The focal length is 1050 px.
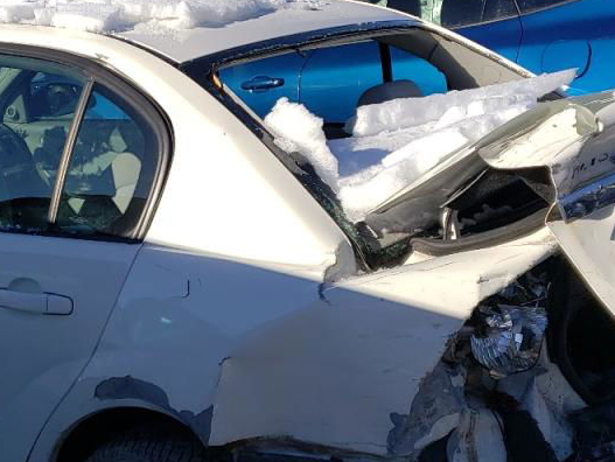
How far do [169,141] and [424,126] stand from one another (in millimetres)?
1009

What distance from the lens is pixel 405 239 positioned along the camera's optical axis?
2292 millimetres

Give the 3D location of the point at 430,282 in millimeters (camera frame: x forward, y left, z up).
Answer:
(2042, -229, -100)

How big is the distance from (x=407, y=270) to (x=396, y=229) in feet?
0.63

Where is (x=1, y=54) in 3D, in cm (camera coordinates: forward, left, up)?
(276, 82, 47)

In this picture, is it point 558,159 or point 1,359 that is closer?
point 558,159

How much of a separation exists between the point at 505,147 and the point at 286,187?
0.46 meters

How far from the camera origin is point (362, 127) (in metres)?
3.27

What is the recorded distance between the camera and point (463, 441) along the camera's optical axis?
2.11 m

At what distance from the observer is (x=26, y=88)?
9.12 ft

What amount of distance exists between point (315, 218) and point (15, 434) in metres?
0.96

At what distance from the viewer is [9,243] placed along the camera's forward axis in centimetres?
253

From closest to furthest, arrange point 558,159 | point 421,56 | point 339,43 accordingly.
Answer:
point 558,159
point 339,43
point 421,56

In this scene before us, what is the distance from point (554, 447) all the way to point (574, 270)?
14.2 inches

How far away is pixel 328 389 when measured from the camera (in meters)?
2.08

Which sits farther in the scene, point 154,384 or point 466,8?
point 466,8

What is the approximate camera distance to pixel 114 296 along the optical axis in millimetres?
2340

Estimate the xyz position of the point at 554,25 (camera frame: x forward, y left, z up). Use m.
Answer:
(5.46, -1.21, 1.01)

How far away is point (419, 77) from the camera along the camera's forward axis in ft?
12.8

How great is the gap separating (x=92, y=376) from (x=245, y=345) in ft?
1.44

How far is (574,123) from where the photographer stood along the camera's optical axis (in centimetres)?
212

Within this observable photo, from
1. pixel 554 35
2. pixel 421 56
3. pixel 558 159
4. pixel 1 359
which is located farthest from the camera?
pixel 554 35
